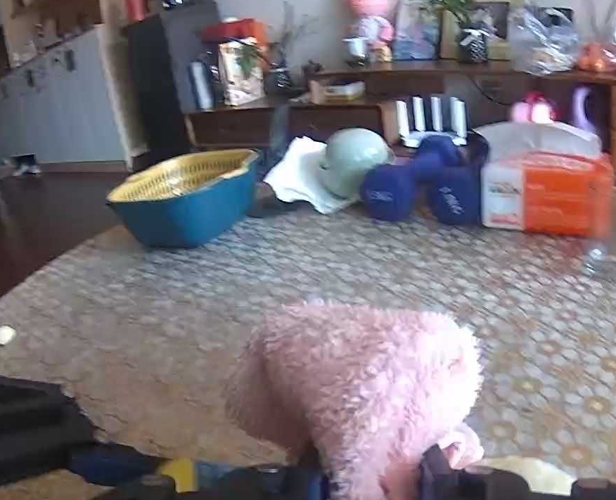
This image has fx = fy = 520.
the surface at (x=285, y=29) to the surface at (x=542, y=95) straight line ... 1.3 m
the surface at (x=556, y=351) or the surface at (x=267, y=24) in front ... the surface at (x=556, y=351)
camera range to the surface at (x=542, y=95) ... 1.7 m
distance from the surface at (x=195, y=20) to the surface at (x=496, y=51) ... 1.6 m
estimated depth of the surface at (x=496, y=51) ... 1.8 m
